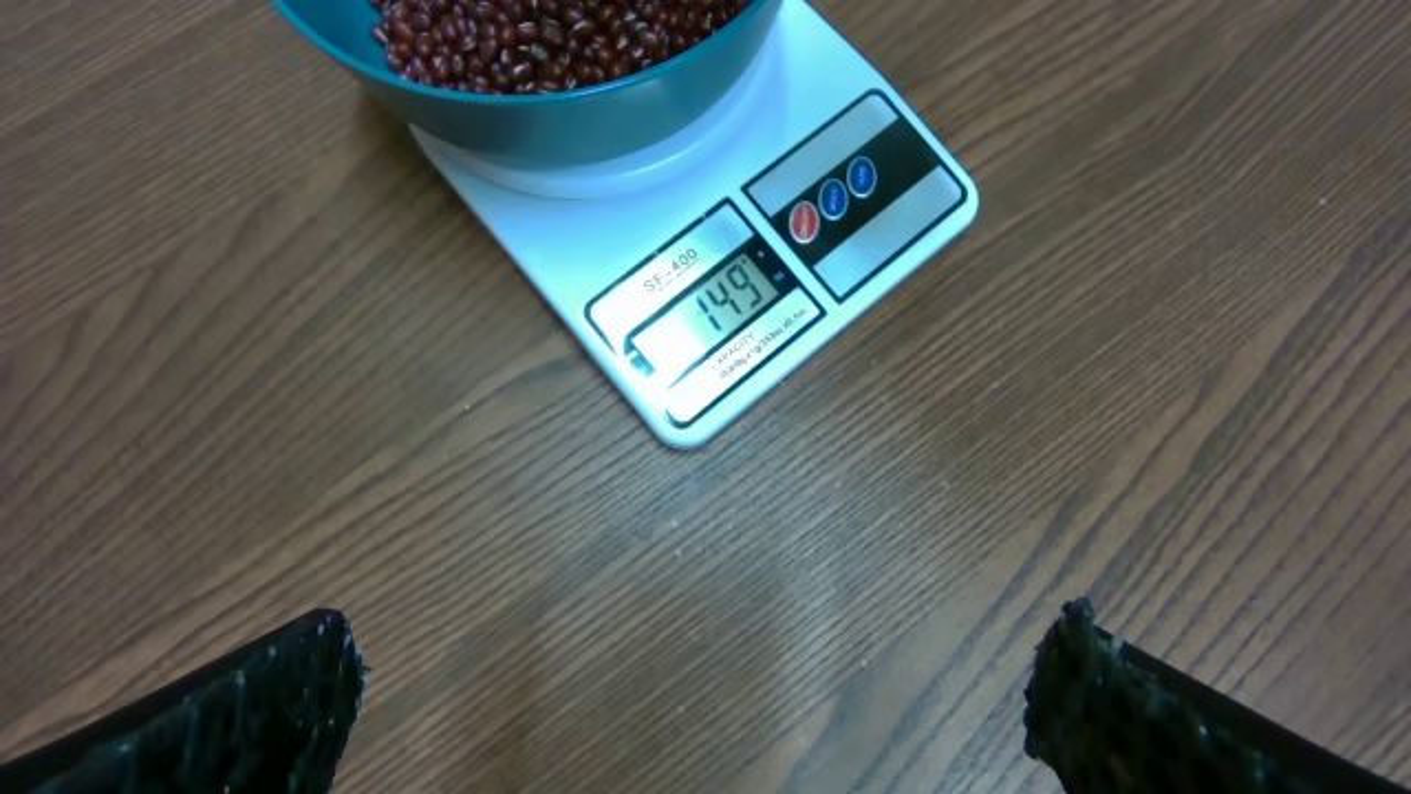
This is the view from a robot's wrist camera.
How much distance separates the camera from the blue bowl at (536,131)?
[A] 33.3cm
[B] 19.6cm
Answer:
[B] 19.6cm
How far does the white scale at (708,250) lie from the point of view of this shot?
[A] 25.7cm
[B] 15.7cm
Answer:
[A] 25.7cm
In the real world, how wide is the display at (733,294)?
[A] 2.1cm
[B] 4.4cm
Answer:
[A] 2.1cm
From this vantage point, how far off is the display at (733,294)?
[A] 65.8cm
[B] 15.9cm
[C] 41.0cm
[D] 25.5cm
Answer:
[D] 25.5cm
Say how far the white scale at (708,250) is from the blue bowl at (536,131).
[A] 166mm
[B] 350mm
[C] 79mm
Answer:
[C] 79mm
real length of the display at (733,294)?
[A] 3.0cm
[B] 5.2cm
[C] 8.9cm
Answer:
[B] 5.2cm
